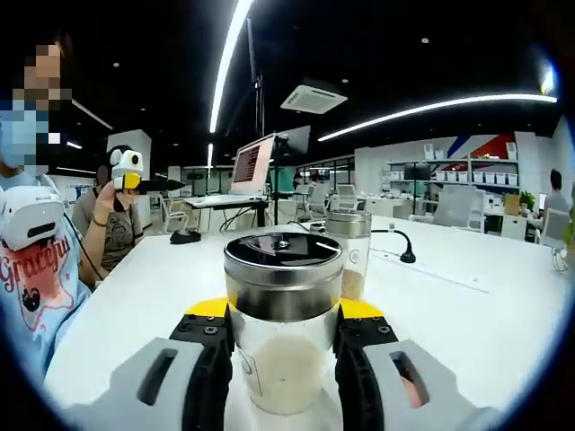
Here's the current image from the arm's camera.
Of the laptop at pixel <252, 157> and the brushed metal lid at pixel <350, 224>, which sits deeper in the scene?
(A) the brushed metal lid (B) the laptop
B

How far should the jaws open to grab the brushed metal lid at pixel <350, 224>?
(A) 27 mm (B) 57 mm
A

